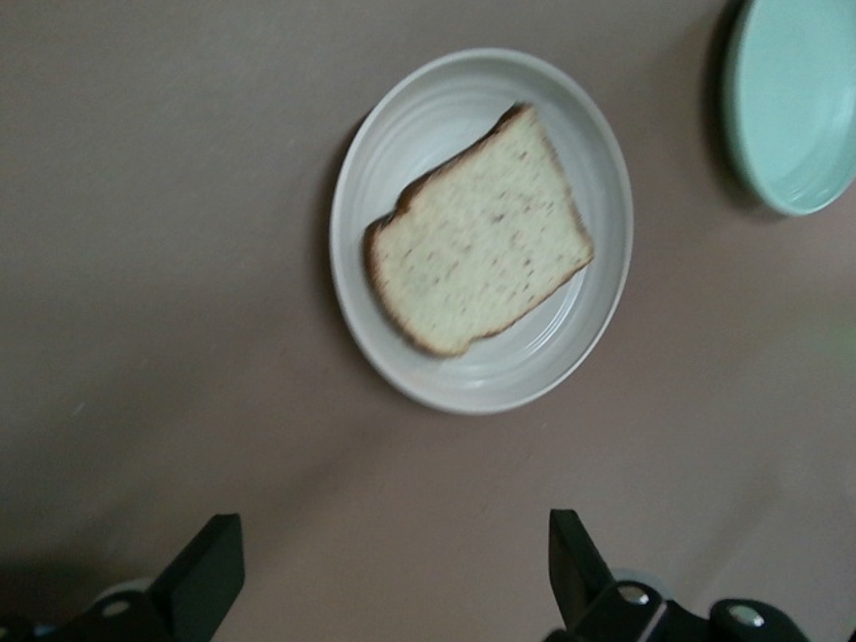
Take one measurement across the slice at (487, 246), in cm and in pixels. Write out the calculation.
True size: about 10.3 cm
Opposite edges: (431, 171), (533, 307)
Size in the image = sqrt((533 - 431)^2 + (307 - 171)^2) = 170 px
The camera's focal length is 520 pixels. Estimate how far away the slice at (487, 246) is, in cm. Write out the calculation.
Depth = focal length * true size / size in the image = 520 * 10.3 / 170 = 31.5 cm
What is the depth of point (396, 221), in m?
0.27
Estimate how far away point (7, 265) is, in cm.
21.3
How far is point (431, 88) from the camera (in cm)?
27.4
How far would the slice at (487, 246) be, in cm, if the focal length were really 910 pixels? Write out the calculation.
Depth = focal length * true size / size in the image = 910 * 10.3 / 170 = 55.1 cm
